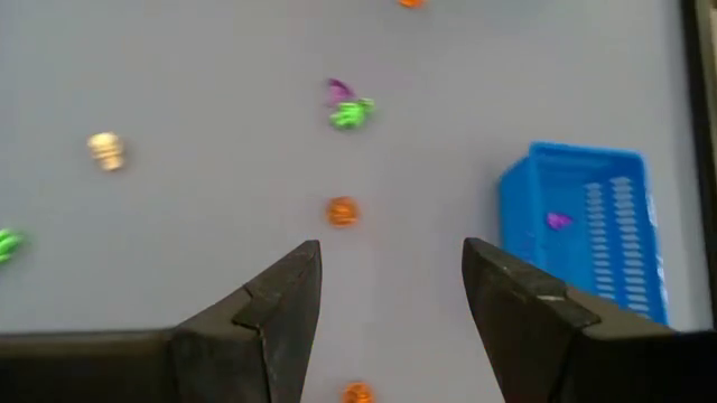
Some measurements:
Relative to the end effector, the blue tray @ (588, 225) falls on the right.
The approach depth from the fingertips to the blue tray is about 20.6 centimetres.
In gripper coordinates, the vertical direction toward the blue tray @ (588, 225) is down.
